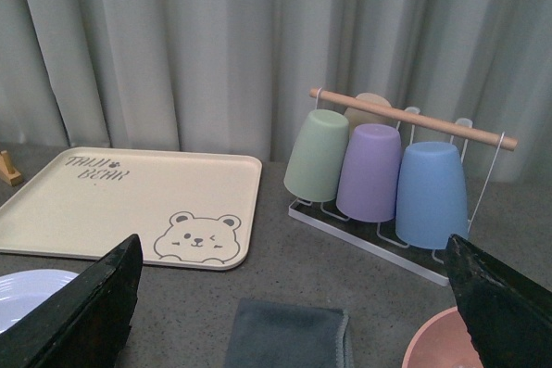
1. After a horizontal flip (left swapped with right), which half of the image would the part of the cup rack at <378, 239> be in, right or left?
left
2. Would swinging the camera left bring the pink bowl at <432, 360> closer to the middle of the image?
no
